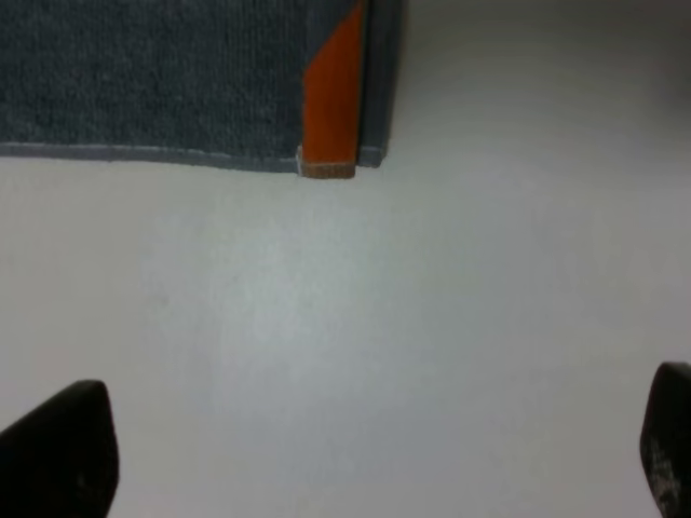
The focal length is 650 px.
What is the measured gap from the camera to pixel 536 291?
220mm

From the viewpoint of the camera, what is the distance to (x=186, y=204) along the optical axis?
0.743 ft

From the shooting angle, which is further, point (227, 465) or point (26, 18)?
point (227, 465)

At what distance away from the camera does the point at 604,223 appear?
21.0 centimetres

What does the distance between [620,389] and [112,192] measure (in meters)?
0.187

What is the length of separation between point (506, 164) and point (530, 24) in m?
0.042

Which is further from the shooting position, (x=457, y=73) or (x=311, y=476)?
(x=311, y=476)

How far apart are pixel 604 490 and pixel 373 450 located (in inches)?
3.32

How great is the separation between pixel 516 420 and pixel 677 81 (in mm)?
123

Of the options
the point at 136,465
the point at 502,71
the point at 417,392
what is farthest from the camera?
the point at 136,465

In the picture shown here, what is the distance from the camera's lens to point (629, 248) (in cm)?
21.1

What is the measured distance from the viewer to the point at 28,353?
255 millimetres

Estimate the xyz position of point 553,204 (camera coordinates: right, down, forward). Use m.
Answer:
(0.067, -0.017, 0.210)

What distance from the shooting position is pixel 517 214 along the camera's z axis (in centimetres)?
21.3

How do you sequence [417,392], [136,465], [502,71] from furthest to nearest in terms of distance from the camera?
1. [136,465]
2. [417,392]
3. [502,71]

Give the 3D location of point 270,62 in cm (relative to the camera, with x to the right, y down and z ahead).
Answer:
(-2.2, -5.8, 19.8)

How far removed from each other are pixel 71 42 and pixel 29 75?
0.062ft

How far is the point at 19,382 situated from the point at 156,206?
0.315ft

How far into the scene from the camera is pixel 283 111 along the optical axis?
204 mm

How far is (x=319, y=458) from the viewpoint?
0.828ft

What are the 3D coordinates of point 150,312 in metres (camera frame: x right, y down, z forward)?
(-0.071, 0.021, 0.242)

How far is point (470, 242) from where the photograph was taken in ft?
0.714

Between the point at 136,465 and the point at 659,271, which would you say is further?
the point at 136,465
